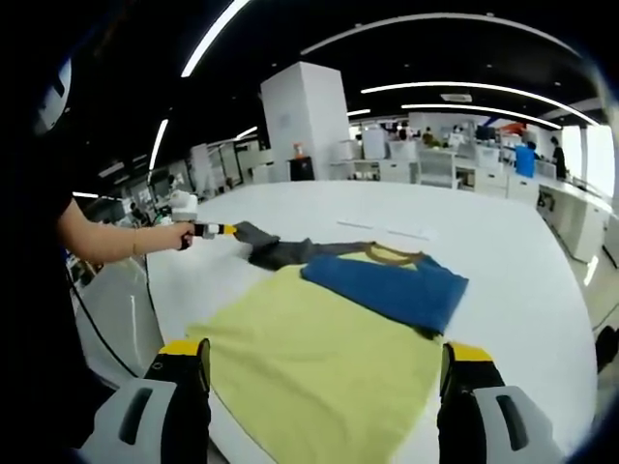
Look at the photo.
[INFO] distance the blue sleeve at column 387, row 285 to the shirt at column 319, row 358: 16.9 cm
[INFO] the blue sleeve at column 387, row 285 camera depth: 33.4 cm
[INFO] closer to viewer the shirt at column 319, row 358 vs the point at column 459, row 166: the shirt at column 319, row 358
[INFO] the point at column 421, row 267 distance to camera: 35.8 cm
